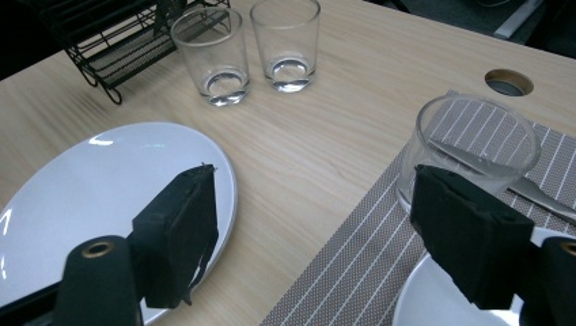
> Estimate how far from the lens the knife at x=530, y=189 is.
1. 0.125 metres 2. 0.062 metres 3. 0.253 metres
3
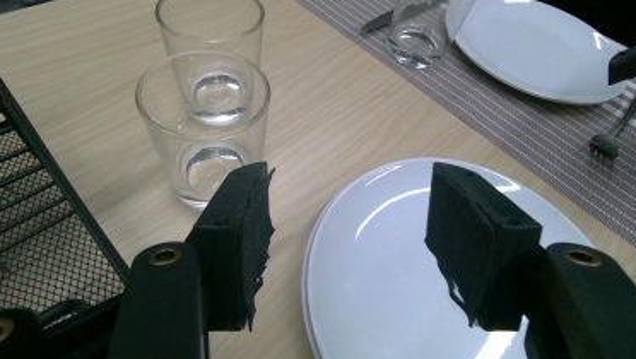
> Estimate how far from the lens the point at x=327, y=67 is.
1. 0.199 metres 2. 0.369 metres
2
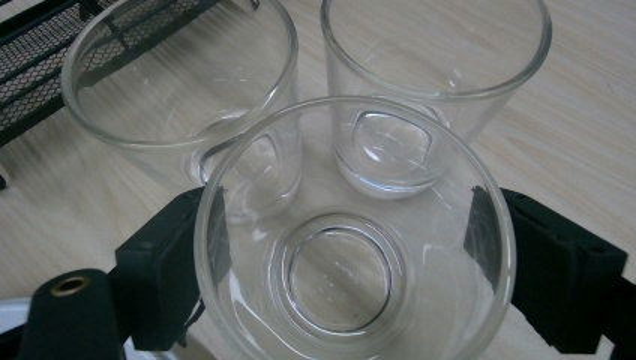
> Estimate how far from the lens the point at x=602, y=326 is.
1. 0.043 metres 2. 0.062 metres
2
